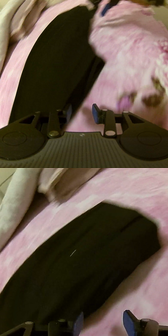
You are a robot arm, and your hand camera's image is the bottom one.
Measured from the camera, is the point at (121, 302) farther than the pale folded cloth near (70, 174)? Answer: no
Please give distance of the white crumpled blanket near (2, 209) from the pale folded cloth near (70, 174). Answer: Best guess: 337mm.
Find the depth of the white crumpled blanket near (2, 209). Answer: That's 585mm.
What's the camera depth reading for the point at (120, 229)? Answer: About 253mm from the camera.
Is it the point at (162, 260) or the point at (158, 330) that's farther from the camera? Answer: Farther: the point at (162, 260)
